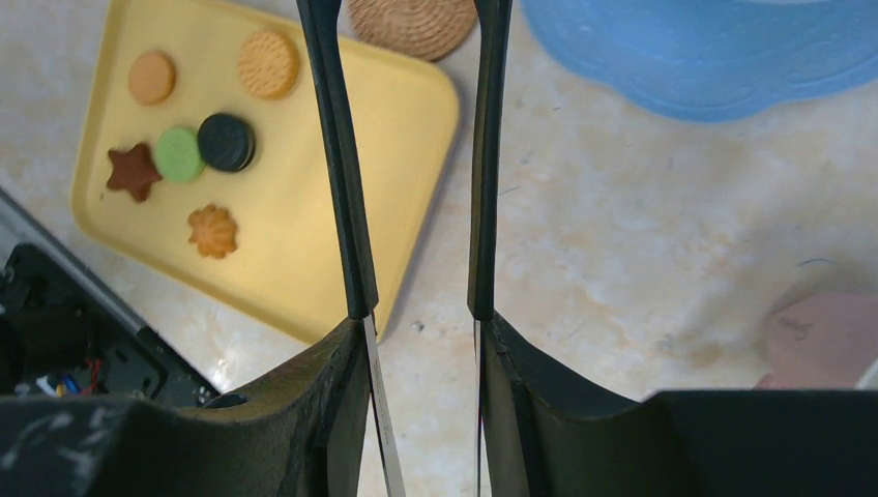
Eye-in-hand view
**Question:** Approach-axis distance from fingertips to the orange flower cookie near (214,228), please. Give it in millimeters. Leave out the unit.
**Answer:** 161

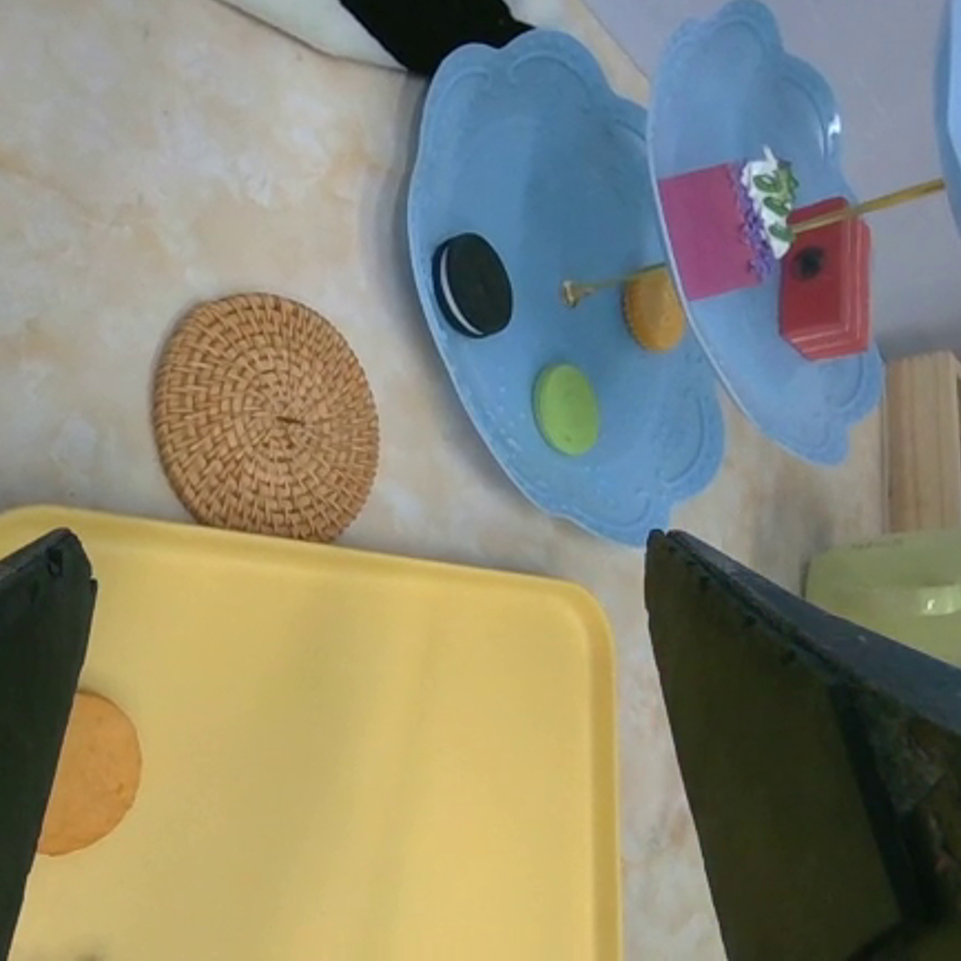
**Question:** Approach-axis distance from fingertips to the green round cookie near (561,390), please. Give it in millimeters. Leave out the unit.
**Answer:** 230

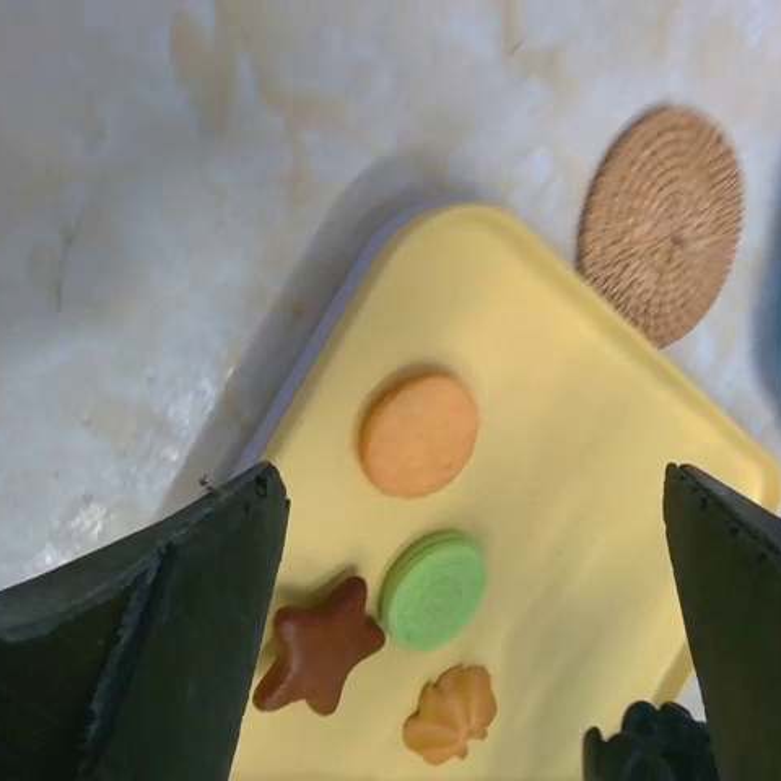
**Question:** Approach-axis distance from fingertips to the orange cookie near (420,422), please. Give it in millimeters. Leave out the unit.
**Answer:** 59

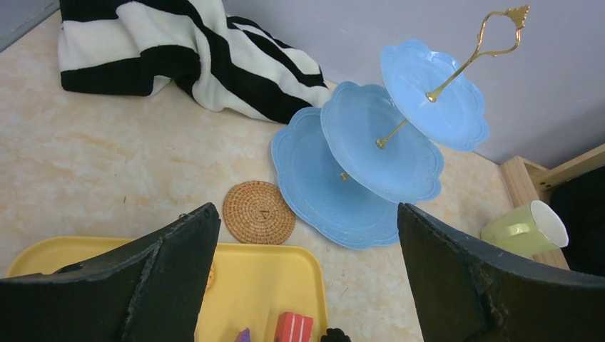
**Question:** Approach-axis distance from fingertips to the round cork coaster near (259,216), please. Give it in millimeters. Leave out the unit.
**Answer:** 135

